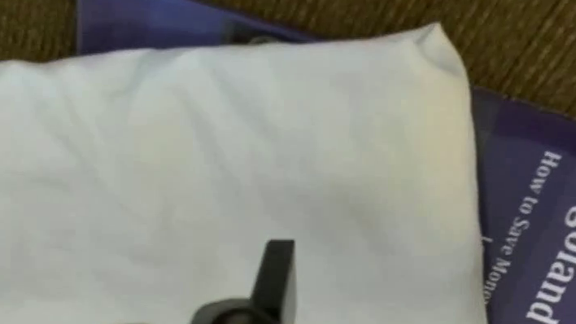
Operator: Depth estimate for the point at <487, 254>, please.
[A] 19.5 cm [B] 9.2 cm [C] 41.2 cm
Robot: [A]
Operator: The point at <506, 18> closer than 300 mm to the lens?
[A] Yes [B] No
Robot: [A]
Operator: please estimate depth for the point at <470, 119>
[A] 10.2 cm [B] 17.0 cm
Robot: [B]
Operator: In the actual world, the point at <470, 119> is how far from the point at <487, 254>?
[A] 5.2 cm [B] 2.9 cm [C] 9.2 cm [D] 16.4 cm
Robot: [A]
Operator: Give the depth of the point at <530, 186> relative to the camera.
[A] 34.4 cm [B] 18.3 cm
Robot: [B]
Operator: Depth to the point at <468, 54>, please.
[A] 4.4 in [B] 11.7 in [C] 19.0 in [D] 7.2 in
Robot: [D]
